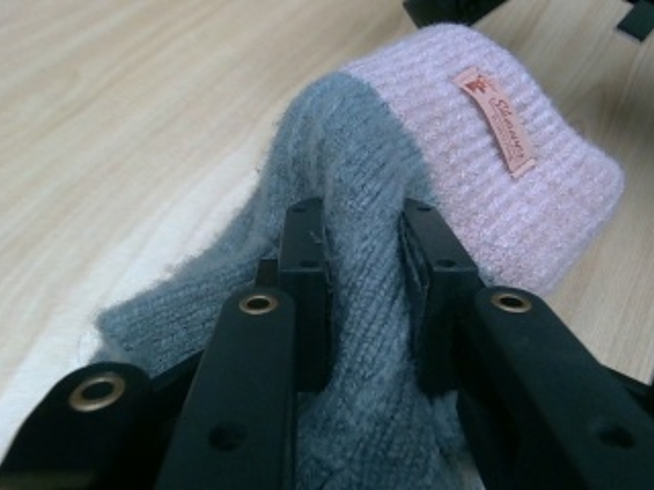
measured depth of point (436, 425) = 8.7 centimeters.
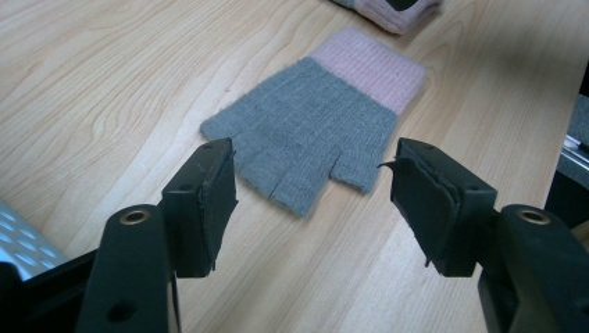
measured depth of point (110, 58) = 22.4 centimeters.
